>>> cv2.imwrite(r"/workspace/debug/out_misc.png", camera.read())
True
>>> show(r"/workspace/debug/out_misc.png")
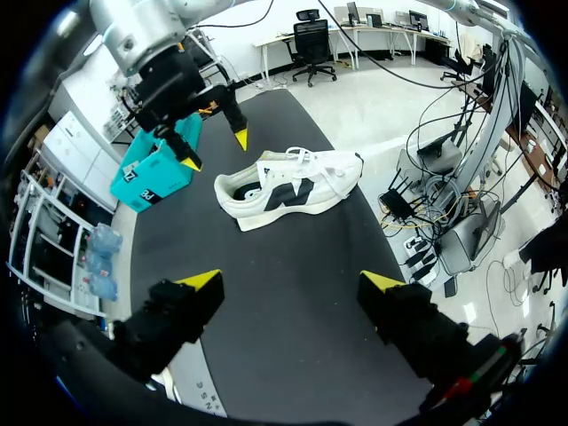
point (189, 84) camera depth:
14.6 cm
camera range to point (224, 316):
30.4 cm
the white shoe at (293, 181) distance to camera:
32.0 cm
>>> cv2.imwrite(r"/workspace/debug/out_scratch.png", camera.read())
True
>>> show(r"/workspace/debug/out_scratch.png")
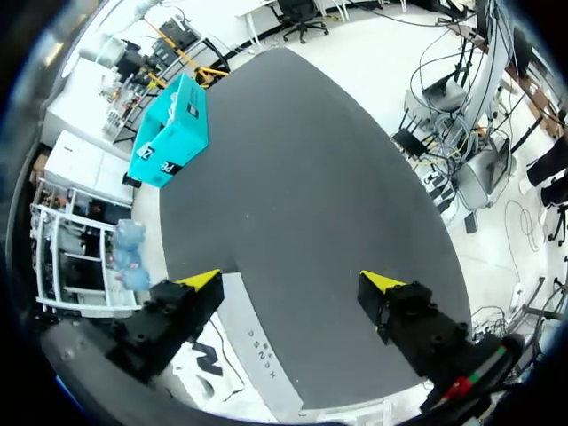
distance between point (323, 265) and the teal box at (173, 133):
51.0 cm
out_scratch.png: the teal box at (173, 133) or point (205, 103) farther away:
point (205, 103)
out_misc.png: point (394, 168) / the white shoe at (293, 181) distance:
121.6 cm
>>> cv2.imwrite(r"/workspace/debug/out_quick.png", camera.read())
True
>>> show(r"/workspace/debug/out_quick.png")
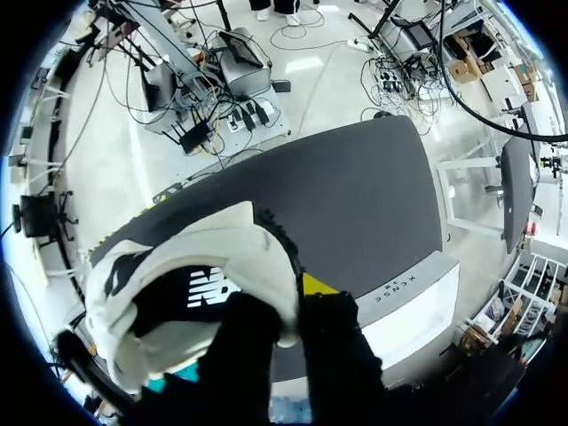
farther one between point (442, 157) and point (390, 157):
point (442, 157)
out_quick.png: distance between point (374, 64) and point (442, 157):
97.3 cm
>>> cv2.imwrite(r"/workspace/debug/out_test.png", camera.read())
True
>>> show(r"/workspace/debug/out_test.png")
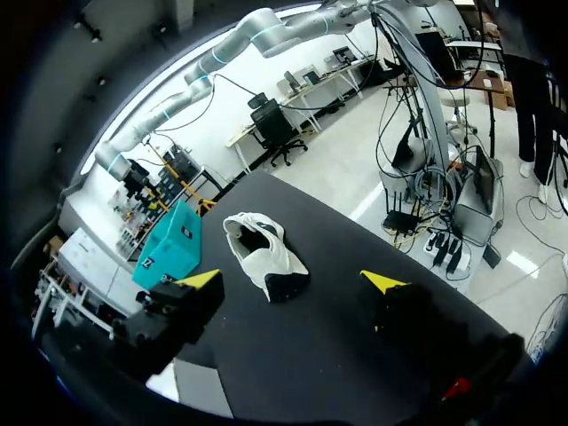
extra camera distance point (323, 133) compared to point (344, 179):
111.8 cm
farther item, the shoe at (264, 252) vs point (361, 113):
point (361, 113)
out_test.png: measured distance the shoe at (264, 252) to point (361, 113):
312.7 cm
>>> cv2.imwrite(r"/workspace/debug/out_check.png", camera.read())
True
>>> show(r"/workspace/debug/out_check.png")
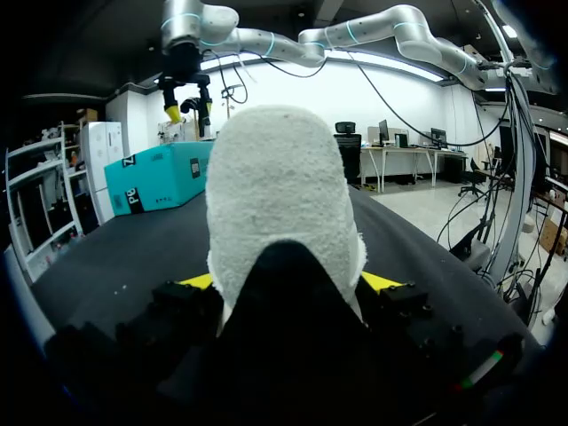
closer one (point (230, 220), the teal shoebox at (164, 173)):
point (230, 220)
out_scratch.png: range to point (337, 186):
34.3 cm
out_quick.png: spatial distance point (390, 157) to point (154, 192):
141.3 cm
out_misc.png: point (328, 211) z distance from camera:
36.0 cm
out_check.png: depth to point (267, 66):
256.4 cm
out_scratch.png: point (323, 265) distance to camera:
31.9 cm
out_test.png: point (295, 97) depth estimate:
278.4 cm
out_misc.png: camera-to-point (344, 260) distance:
30.7 cm
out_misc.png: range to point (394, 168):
120.8 cm
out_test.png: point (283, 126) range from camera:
254.8 cm
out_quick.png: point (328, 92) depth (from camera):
106.3 cm
